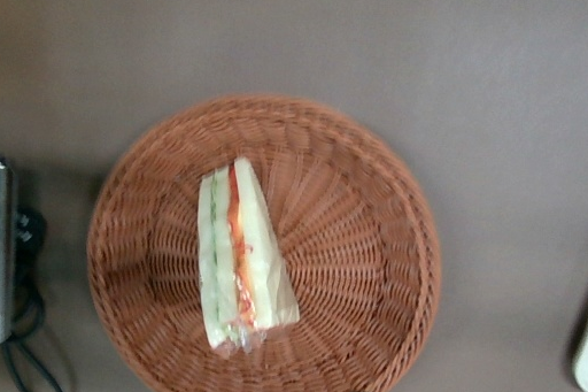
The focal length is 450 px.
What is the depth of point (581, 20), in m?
0.338
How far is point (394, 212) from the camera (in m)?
0.355
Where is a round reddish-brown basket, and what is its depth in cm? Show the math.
Position in the image: (387, 238)
Edges: (87, 264), (440, 264)
Apparent size = 440 - 87 = 353 px
Physical size ~ 29.0 cm
Depth = focal length * physical size / apparent size = 450 * 29.0 / 353 = 37.0 cm
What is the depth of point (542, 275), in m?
0.396
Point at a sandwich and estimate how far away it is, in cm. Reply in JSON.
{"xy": [239, 262], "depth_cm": 31.8}
